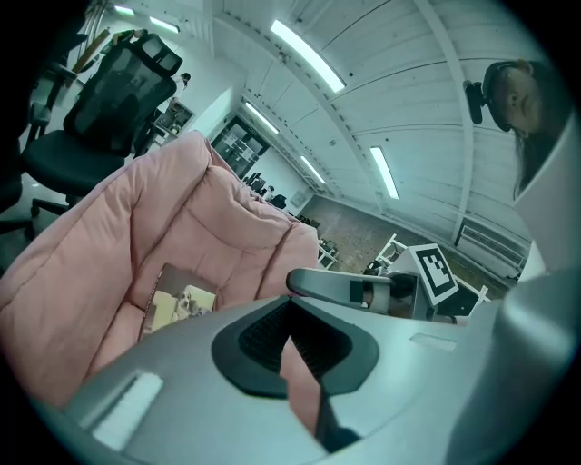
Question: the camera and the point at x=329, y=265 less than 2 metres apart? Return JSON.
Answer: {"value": false}

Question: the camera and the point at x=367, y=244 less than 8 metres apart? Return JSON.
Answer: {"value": true}

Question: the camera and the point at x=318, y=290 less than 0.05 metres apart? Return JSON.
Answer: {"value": false}

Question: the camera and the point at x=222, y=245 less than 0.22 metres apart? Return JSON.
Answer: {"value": false}

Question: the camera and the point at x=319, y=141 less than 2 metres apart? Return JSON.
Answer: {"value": false}

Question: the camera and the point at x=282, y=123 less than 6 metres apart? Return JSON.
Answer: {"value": true}

